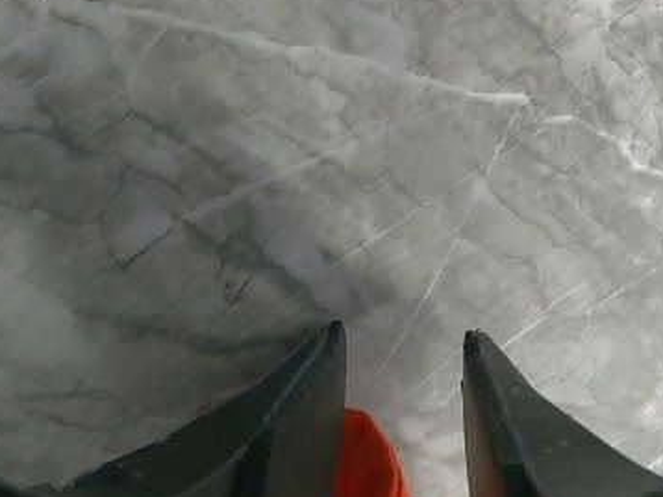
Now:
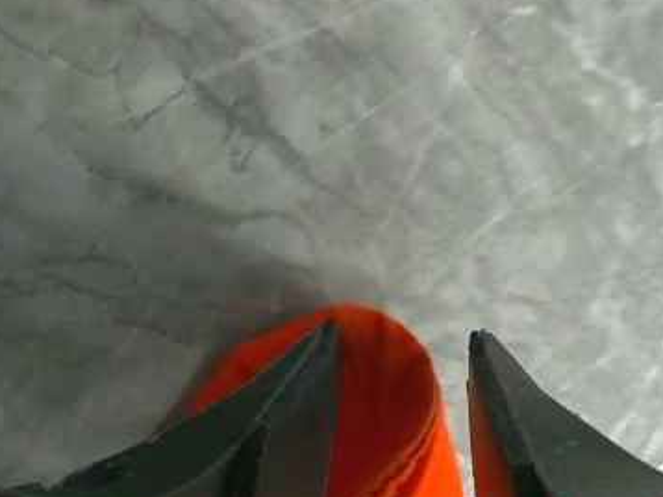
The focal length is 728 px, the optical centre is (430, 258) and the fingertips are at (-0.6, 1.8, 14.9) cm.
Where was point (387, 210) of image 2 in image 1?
[401, 328]
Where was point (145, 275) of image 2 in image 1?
[135, 406]
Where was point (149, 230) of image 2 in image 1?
[137, 364]
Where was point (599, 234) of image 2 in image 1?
[651, 336]
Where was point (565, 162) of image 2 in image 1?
[611, 266]
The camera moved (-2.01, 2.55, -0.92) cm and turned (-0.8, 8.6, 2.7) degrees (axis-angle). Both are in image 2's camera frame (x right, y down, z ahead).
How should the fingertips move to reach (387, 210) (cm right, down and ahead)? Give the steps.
Match in image 1: (401, 328)
Lens distortion: small
Corrected for the turn = (401, 328) rotated by (0.8, -8.6, -2.7) degrees = (293, 323)
Disparity in y = 323 − 210 = 113 px
Pixels from centre = 323 − 258 = 65 px
Depth = (focal length × move down − pixels from centre × move ahead) / disparity = (728 × 2.55 − 65 × (-0.92)) / 113 = (1856.4 − (-59.8)) / 113 = 1916.2 / 113 = 17.0 cm
Right of the camera = (x − centre x) × depth / focal length = (387 − 430) × 17.0 / 728 = -1.0 cm
Down from the camera = (y − centre y) × depth / focal length = (210 − 258) × 17.0 / 728 = -1.1 cm
From the fingertips = (right, down, depth) − fingertips = (-1.0, -1.1, 17.0) − (-0.6, 1.8, 14.9) = (-0.4, -2.9, 2.1) cm
Is that point where the fingertips would close? no
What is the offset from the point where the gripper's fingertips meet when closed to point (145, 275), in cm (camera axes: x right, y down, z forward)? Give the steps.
Match in image 1: (135, 406)
Lens distortion: small
Corrected for the turn = (135, 406) rotated by (0.8, -8.6, -2.7) degrees = (8, 424)
Disparity in y = 424 − 275 = 149 px
Pixels from centre = 424 − 258 = 166 px
Depth = (focal length × move down − pixels from centre × move ahead) / disparity = (728 × 2.55 − 166 × (-0.92)) / 149 = (1856.4 − (-152.72)) / 149 = 2009.12 / 149 = 13.5 cm
Right of the camera = (x − centre x) × depth / focal length = (145 − 430) × 13.5 / 728 = -5.3 cm
Down from the camera = (y − centre y) × depth / focal length = (275 − 258) × 13.5 / 728 = 0.3 cm
From the fingertips = (right, down, depth) − fingertips = (-5.3, 0.3, 13.5) − (-0.6, 1.8, 14.9) = (-4.7, -1.5, -1.4) cm
Is that point where the fingertips would close? no
